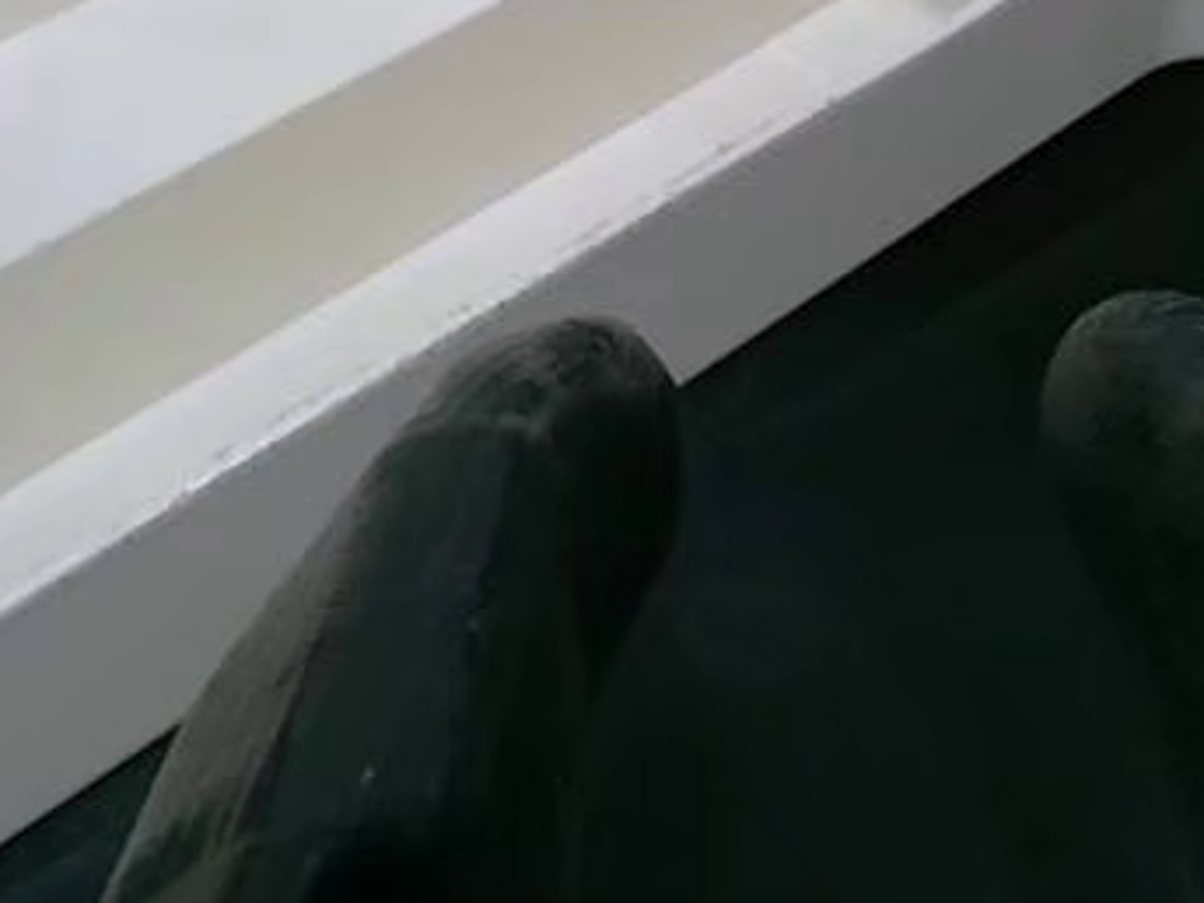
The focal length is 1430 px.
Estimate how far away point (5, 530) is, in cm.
18.1
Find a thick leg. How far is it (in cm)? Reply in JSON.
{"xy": [533, 491], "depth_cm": 7.2}
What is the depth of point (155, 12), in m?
0.266
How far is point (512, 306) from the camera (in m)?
0.166
